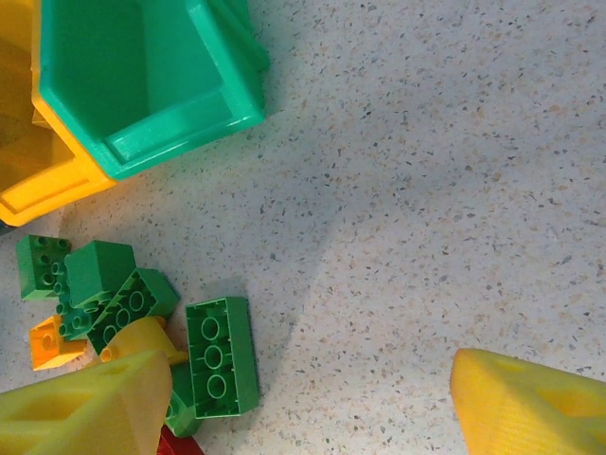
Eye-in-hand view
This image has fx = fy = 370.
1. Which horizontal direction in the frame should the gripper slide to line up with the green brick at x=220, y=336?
Left.
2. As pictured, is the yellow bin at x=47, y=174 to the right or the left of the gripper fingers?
Left.
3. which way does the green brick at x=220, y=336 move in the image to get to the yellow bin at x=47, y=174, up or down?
Up.
